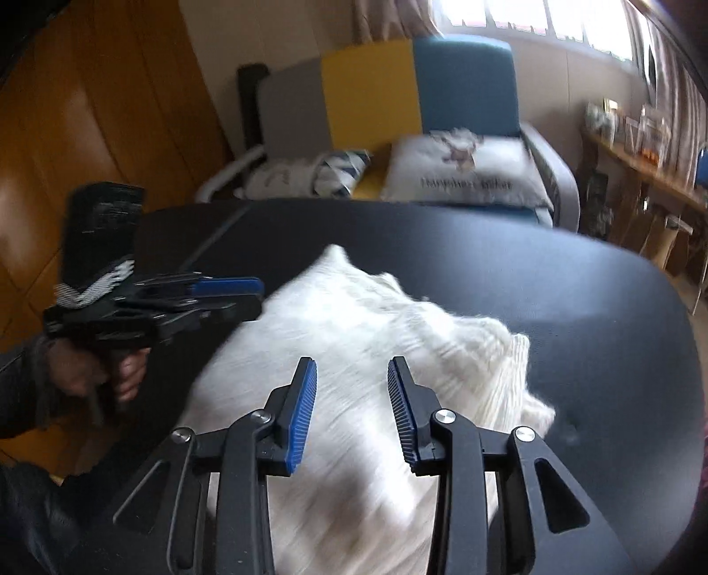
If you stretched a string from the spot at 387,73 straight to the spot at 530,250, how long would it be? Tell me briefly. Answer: Around 89.4 cm.
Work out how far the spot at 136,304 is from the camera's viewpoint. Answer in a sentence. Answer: I'd estimate 14.4 cm.
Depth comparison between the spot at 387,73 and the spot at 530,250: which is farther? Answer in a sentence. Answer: The spot at 387,73 is further away.
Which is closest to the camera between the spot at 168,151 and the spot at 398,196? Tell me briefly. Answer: Looks like the spot at 398,196.
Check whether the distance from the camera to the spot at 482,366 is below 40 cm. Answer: yes
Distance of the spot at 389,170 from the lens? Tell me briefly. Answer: Roughly 82.7 cm from the viewpoint.
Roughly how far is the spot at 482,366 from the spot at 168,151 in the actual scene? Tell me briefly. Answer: roughly 171.0 cm
